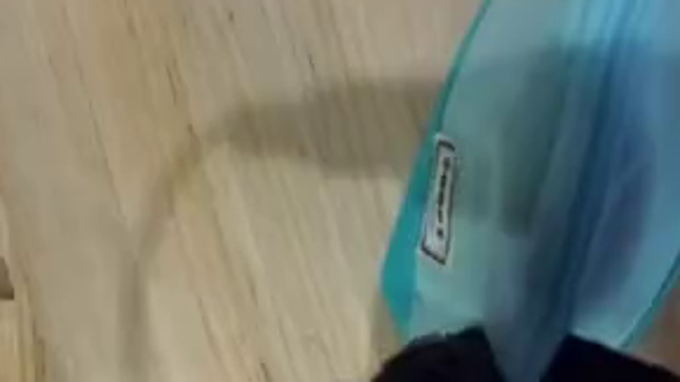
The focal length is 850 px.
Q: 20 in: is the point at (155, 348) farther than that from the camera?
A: Nope
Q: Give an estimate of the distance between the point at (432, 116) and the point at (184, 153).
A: About 86 mm
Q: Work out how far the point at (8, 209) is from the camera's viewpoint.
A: About 309 mm
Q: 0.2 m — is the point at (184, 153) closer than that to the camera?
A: Nope
